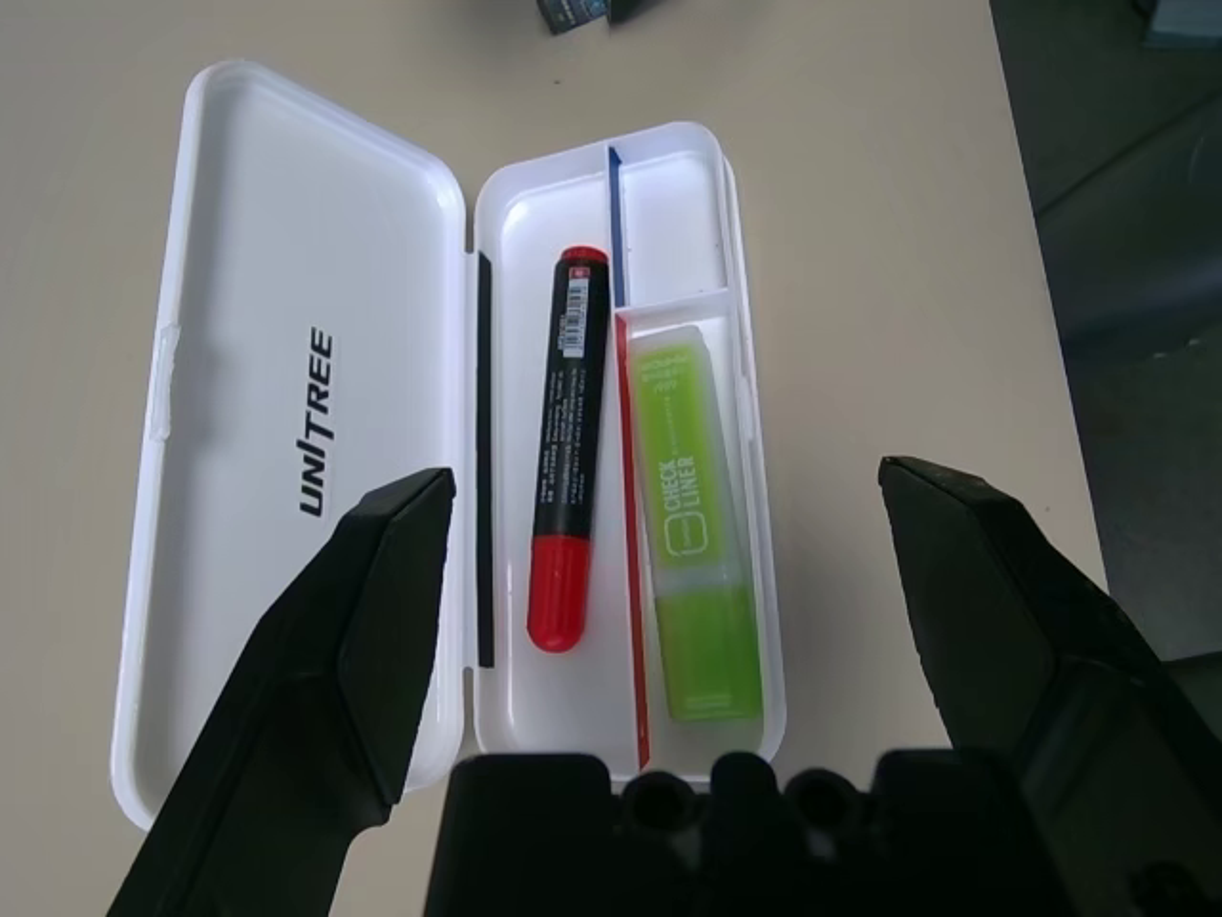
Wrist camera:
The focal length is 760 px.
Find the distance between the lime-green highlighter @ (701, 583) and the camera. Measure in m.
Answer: 0.213 meters
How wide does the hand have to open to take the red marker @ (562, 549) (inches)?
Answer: 0.7 inches
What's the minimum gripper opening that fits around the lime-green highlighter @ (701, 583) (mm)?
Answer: 25 millimeters
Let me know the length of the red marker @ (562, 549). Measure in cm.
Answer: 12.6 centimeters
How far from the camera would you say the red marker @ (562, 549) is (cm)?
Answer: 22.0 centimeters
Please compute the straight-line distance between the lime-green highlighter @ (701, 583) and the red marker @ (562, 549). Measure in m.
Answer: 0.041 meters
